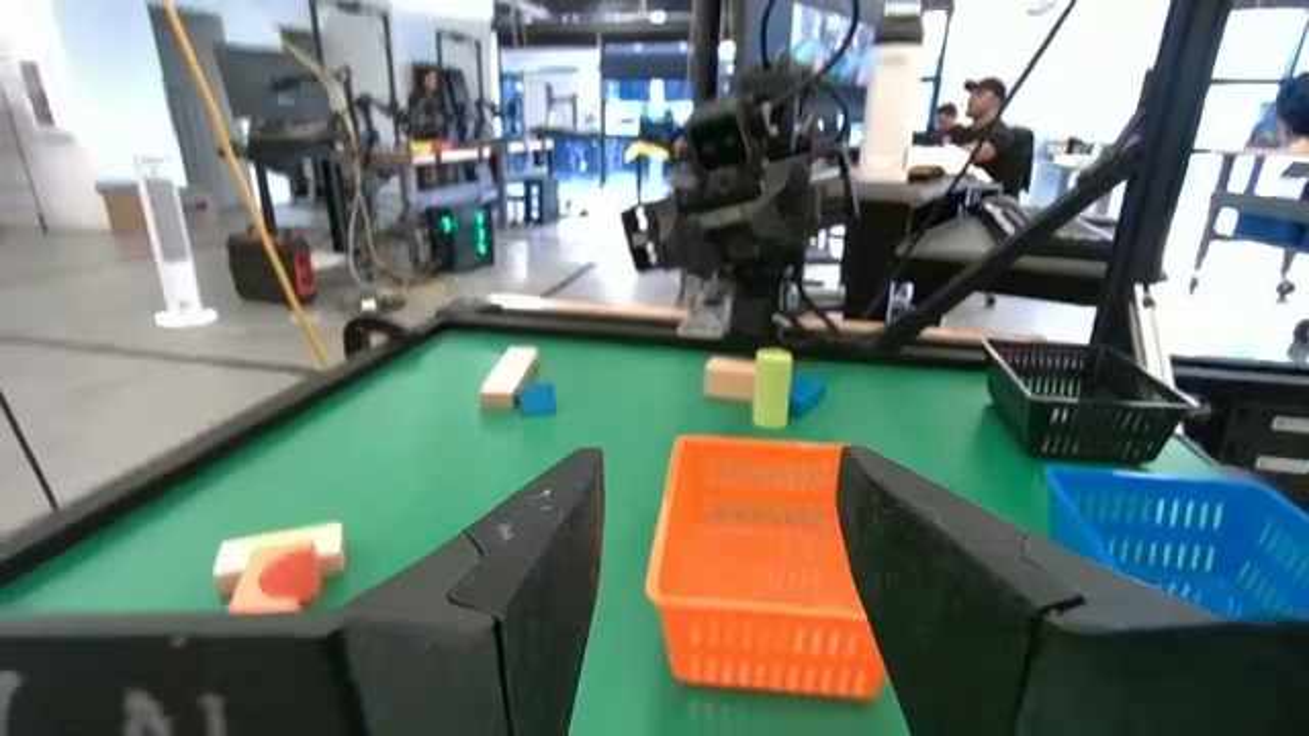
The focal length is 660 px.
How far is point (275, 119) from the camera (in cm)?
373.5
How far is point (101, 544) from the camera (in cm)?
38.1
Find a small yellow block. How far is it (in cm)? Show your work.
Position in the image: (770, 358)
Opposite edges: (770, 428), (774, 348)
Apparent span = √((774 − 770)² + (428 − 348)²) = 80 px
Actual span ≈ 6.6 cm
Depth = focal length × actual span / apparent span = 660 × 6.6 / 80 = 54.5 cm
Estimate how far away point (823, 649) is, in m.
0.271
